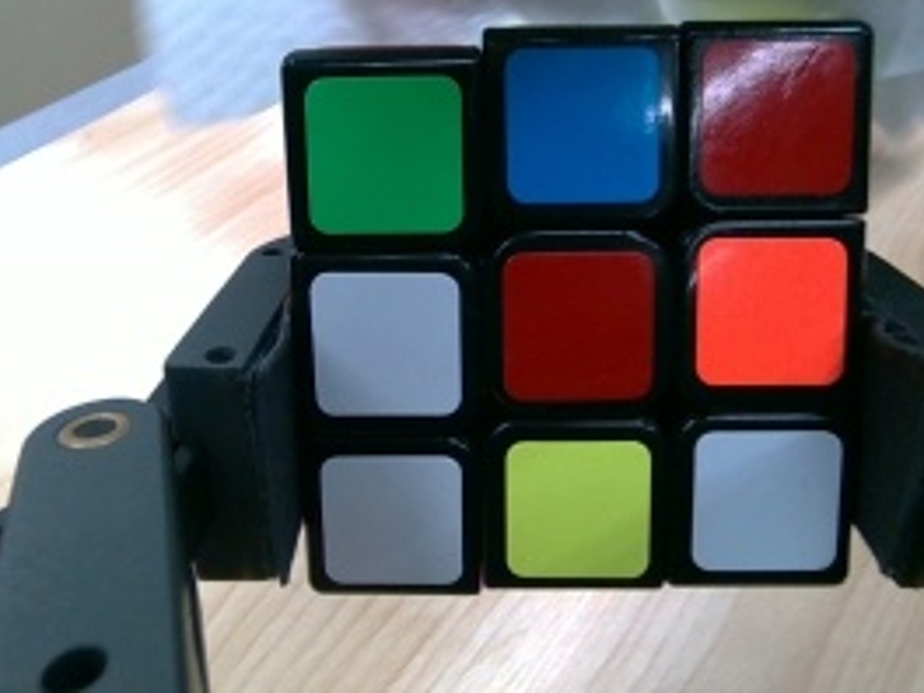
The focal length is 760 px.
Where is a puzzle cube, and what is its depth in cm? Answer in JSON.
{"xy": [579, 313], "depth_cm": 8.2}
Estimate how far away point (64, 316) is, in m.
0.313
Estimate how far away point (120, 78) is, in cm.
157.1
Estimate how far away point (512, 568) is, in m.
0.086
